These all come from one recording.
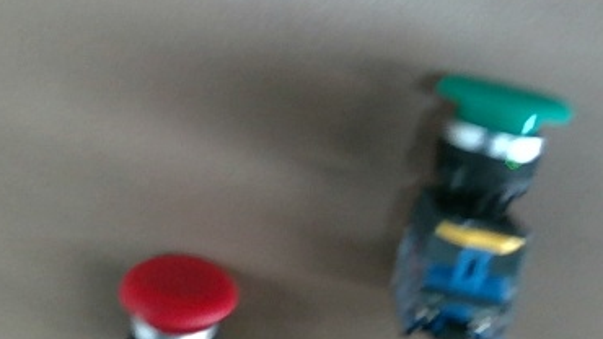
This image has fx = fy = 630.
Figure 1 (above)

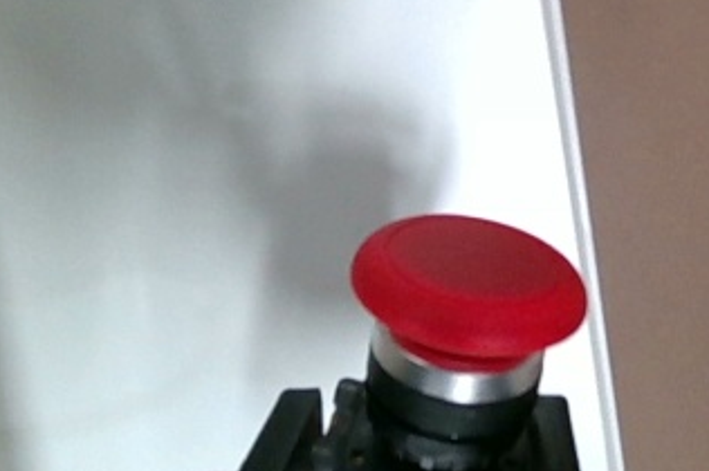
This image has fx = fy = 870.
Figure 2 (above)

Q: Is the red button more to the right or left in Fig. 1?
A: left
